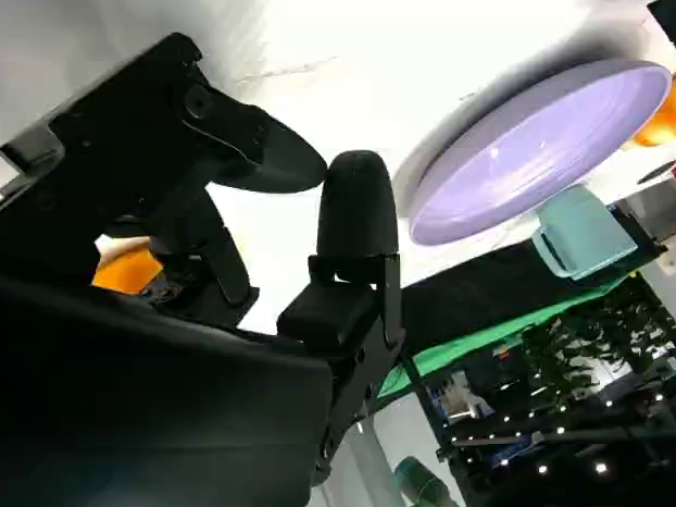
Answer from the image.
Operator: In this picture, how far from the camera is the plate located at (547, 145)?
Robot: 0.330 m
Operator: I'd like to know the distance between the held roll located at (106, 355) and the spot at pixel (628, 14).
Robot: Not in this picture
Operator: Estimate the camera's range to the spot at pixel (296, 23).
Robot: 0.160 m
